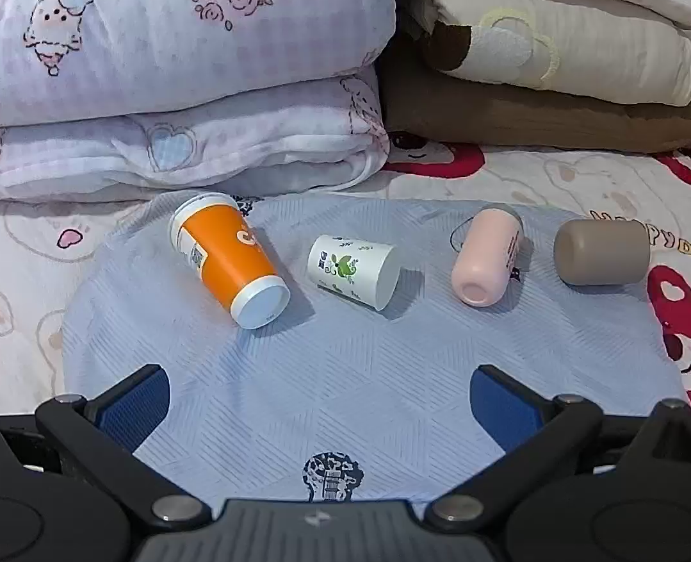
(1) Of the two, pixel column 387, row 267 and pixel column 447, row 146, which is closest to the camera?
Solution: pixel column 387, row 267
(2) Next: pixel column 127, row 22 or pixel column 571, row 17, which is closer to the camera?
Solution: pixel column 127, row 22
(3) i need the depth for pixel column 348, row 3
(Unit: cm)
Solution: 45.1 centimetres
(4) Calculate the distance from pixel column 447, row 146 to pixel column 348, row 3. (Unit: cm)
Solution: 32.6 centimetres
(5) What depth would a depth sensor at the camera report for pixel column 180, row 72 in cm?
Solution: 47.5 centimetres
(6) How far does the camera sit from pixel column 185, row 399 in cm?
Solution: 41.4 centimetres
